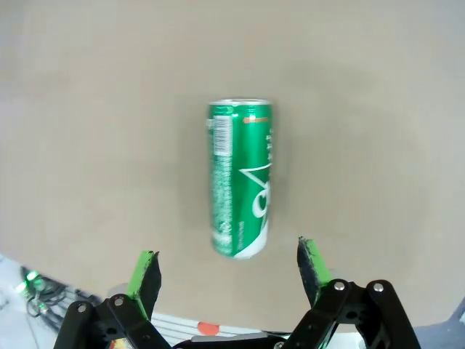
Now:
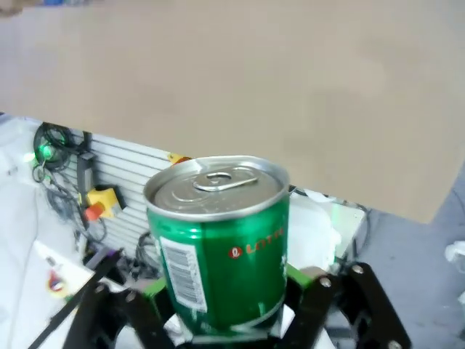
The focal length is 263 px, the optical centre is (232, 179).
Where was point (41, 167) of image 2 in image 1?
[34, 300]
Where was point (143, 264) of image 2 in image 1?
out of view
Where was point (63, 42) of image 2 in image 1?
[50, 198]
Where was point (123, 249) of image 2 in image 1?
out of view
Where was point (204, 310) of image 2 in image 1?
moved
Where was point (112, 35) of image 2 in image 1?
[119, 205]
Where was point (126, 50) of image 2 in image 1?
[143, 227]
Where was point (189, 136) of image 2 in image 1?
[230, 311]
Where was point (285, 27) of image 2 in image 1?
[345, 209]
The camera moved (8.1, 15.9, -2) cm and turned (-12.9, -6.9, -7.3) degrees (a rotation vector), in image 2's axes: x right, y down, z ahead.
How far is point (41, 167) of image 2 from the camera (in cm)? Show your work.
Same point in image 1: (34, 300)
Lens distortion: too large to triangulate
Depth by eye ≈ 61.7 cm
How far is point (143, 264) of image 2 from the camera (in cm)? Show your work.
Same point in image 1: out of view, so can't triangulate
Depth by eye ≈ 79.1 cm
